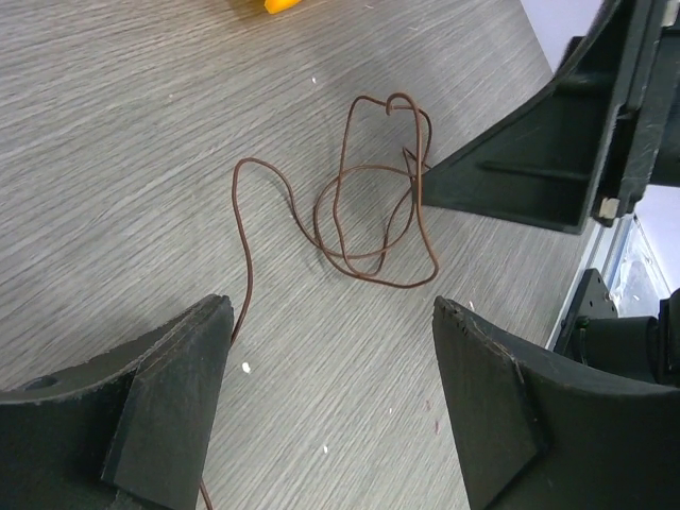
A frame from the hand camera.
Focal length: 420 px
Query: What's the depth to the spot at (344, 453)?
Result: 9 inches
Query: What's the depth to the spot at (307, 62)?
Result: 10 inches
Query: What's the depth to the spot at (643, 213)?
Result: 24 inches
